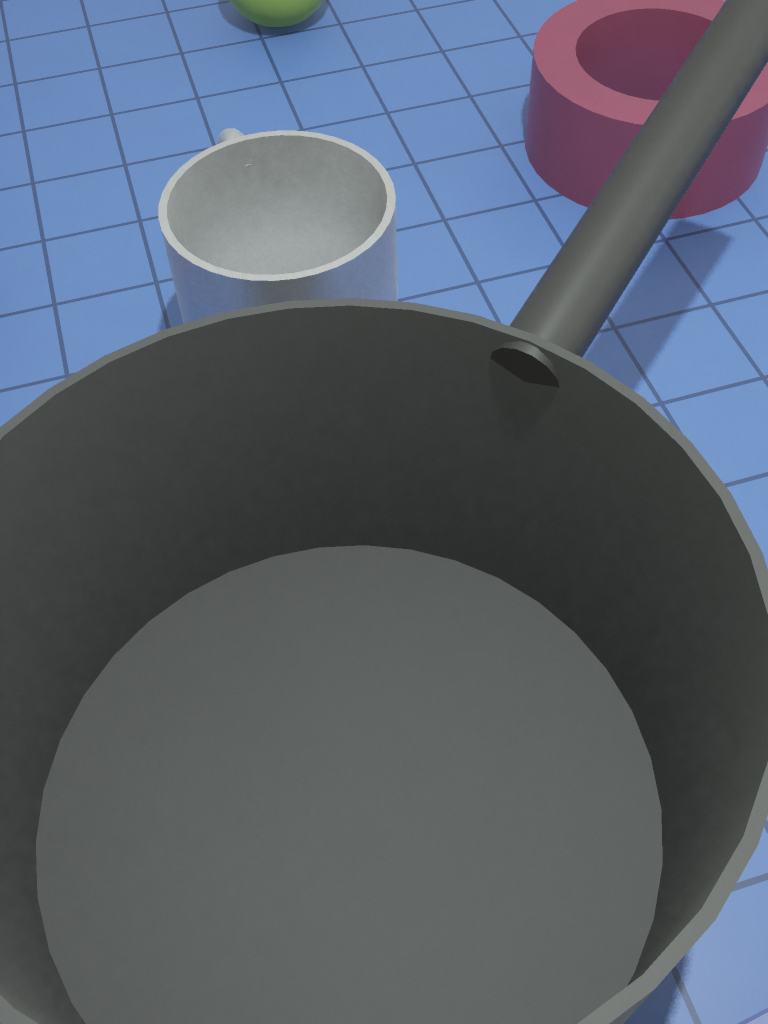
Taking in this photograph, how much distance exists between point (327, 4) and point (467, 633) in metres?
0.417

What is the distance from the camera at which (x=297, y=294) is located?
1.196 feet

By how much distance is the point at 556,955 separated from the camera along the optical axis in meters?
0.299

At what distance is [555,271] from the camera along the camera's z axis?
0.299 meters

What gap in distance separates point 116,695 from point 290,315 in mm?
139

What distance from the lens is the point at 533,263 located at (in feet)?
1.563

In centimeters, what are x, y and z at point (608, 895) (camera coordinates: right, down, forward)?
(6.4, 11.0, 30.9)

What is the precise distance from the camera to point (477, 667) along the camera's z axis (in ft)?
1.160

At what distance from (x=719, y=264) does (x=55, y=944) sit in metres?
0.373

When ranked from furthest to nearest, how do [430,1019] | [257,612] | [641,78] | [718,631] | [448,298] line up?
1. [641,78]
2. [448,298]
3. [257,612]
4. [430,1019]
5. [718,631]

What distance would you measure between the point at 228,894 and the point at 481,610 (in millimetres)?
123

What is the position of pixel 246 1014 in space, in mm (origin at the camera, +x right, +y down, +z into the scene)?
(-37, 136, 292)

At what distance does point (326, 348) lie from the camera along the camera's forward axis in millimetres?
308

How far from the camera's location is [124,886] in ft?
1.029

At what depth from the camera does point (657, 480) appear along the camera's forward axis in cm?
27.9

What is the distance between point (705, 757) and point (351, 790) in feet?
0.356

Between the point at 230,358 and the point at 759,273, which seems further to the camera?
the point at 759,273

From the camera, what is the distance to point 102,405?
29.3 cm

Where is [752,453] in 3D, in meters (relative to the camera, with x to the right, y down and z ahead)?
(0.140, -0.022, 0.410)

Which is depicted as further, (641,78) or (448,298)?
(641,78)

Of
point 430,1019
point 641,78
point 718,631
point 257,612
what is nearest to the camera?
point 718,631

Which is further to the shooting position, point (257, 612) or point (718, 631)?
point (257, 612)
